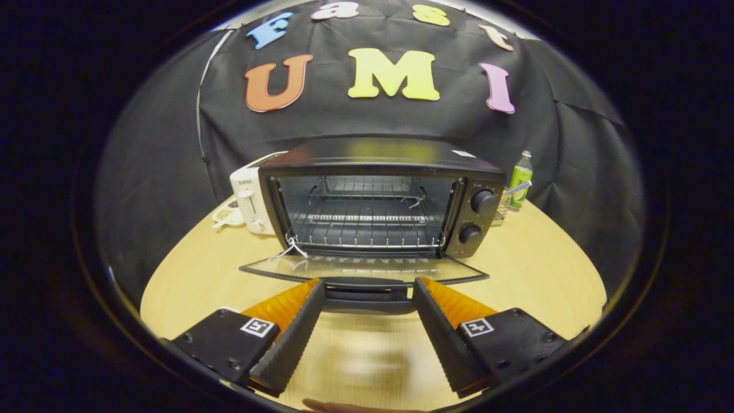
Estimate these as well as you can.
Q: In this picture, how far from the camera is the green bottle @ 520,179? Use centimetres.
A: Somewhere near 38.0cm.
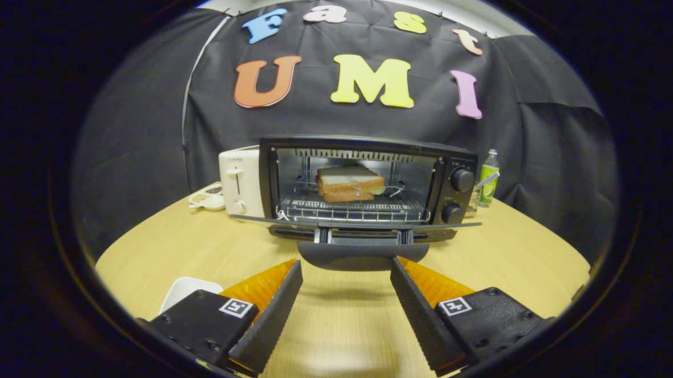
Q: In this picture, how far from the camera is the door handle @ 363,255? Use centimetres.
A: Somewhere near 13.4cm.
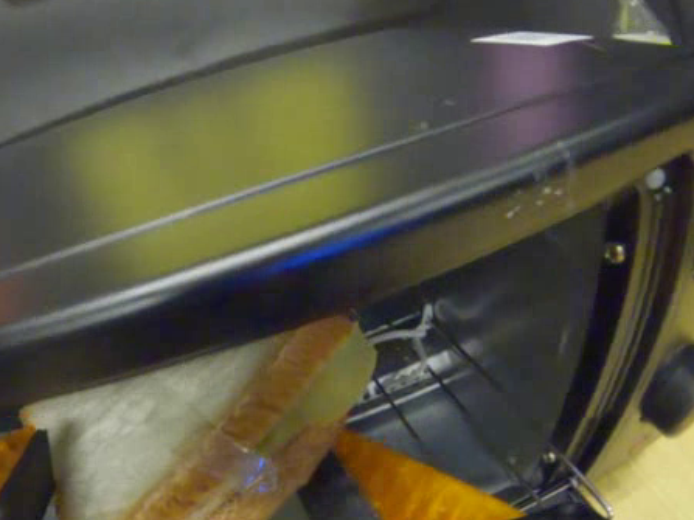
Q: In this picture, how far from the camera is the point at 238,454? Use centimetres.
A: Somewhere near 11.2cm.
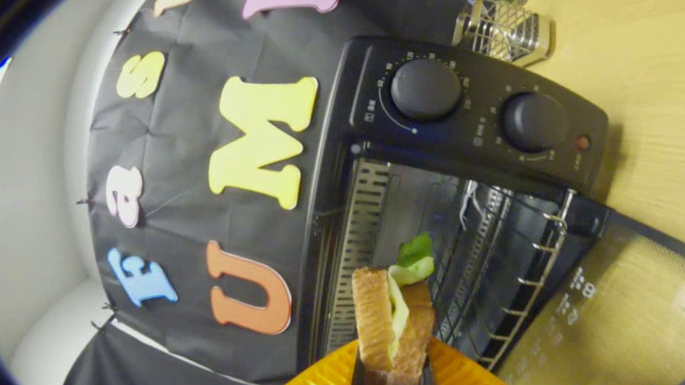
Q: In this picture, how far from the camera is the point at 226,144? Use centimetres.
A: Somewhere near 70.0cm.
